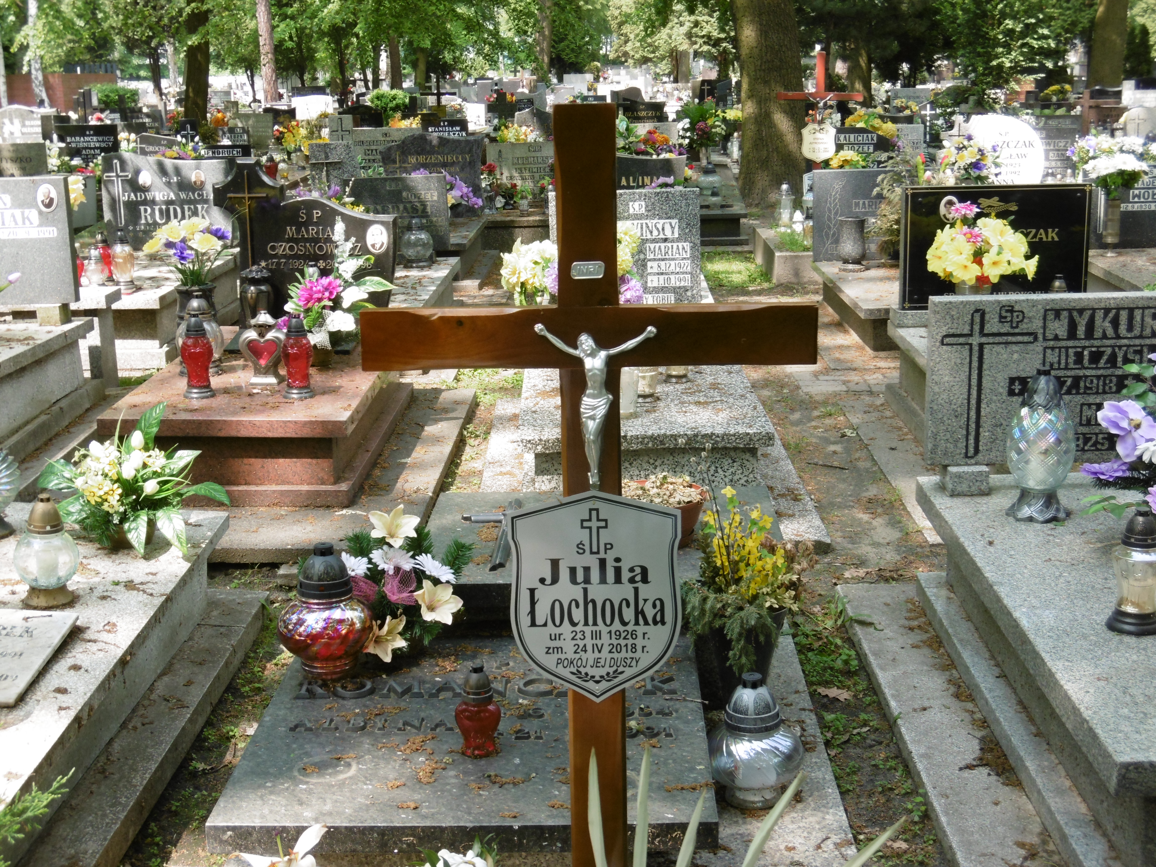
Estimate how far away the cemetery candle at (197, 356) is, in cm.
585.3
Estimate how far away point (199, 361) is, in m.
5.795
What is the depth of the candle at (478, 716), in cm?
297.5
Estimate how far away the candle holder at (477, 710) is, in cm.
297.5
